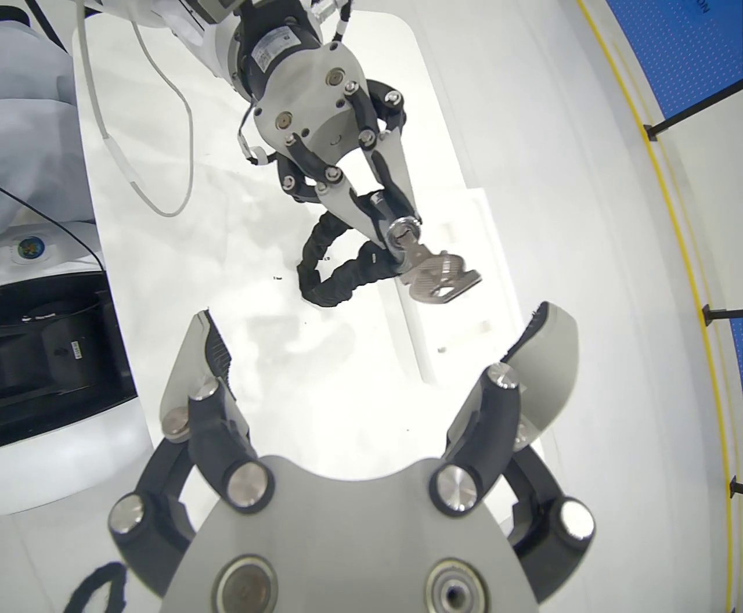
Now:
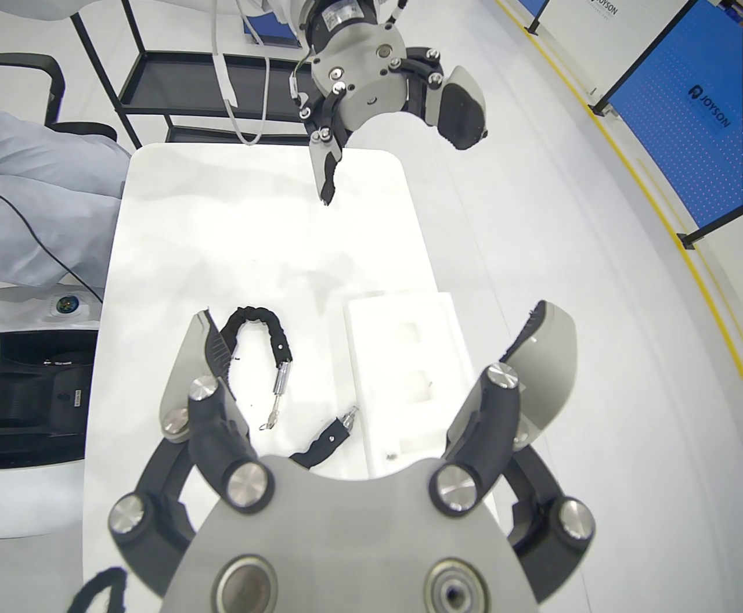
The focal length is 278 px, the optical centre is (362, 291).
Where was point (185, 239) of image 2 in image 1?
[175, 142]
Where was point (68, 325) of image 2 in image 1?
[40, 272]
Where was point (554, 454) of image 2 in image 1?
hidden
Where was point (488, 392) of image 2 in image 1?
on the gripper
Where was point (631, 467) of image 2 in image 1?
[588, 338]
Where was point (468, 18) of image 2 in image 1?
out of view
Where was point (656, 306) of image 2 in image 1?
[618, 199]
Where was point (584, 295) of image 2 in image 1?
[559, 190]
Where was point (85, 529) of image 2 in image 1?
hidden
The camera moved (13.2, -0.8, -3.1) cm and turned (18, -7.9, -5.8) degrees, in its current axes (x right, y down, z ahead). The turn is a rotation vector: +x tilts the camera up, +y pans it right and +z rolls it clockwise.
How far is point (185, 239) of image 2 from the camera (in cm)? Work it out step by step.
In image 1: (175, 142)
Lens distortion: small
Corrected for the turn = (175, 142) rotated by (-18, 7.9, 5.8) degrees = (251, 234)
Parallax in x = 251 − 185 = 66 px
Pixels from centre = 251 − 362 = -111 px
Depth = (focal length × move right − pixels from centre × move ahead) / parallax = (278 × 13.2 − (-111) × (-3.1)) / 66 = (3669.6 − 344.1) / 66 = 3325.5 / 66 = 50.4 cm
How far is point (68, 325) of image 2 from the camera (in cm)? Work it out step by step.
In image 1: (40, 272)
Lens distortion: too large to triangulate
Depth ≈ 64.1 cm
